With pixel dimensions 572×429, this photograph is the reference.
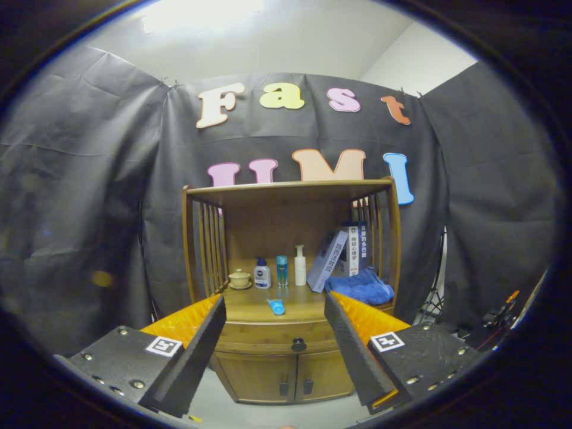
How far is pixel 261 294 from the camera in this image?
643 millimetres

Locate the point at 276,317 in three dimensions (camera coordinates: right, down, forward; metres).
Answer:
(-0.023, 0.319, 0.461)

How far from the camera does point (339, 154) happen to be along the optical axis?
87.9 cm

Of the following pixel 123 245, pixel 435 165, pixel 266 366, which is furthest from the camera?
pixel 435 165

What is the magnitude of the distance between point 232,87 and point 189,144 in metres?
0.491

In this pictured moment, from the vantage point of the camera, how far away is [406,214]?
0.864 metres

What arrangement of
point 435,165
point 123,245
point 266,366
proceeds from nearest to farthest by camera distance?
point 266,366, point 123,245, point 435,165

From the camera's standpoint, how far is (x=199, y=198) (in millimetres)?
535

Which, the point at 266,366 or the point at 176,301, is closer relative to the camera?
the point at 266,366

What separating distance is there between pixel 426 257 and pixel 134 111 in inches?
70.21

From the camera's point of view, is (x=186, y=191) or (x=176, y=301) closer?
(x=186, y=191)

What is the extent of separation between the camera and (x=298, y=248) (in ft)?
2.446

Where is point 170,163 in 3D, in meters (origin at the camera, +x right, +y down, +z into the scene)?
(-0.551, -0.290, 0.796)

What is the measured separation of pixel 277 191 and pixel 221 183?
0.421 m

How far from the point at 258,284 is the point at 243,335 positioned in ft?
0.986

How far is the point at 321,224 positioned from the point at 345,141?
499mm

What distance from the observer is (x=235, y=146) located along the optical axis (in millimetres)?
860

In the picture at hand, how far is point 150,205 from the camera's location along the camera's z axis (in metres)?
0.741

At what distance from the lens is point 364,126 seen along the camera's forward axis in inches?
35.50

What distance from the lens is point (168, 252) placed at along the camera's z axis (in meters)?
0.748

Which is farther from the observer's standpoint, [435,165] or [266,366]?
[435,165]

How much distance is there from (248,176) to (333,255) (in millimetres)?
531

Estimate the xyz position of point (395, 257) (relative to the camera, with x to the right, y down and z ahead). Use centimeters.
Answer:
(30.2, 12.9, 46.4)
